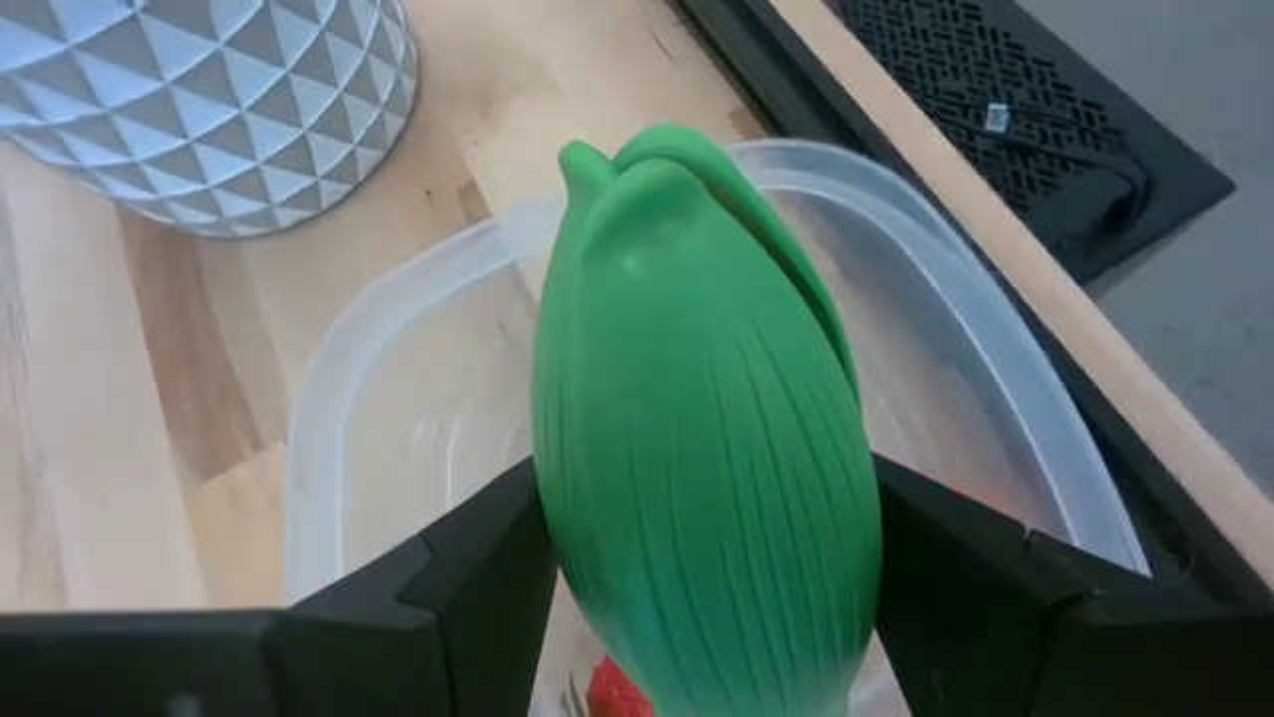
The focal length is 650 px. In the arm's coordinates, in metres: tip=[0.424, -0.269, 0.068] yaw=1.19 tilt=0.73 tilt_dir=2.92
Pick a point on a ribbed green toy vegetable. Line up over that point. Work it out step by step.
Ribbed green toy vegetable: pixel (701, 399)
Spot straight below the gripper: (701, 474)
Offset right in the picture ≈ 0.002 m
Offset up in the picture ≈ 0.000 m
Picture right, in the arm's axes = (cos(yaw), sin(yaw)) = (cos(1.19), sin(1.19)) = (0.372, 0.928)
Picture up, in the arm's axes = (-sin(yaw), cos(yaw)) = (-0.928, 0.372)
Move = offset right × picture right + offset up × picture up = 0.002 × (0.372, 0.928) + 0.000 × (-0.928, 0.372) = (0.001, 0.002) m
Goal = tip + move = (0.424, -0.269) + (0.001, 0.002) = (0.425, -0.267) m
Length of the move = √(0.001² + 0.002²) = 0.002 m
Lined up already (within 0.02 m)? 0.002 < 0.02, so yes
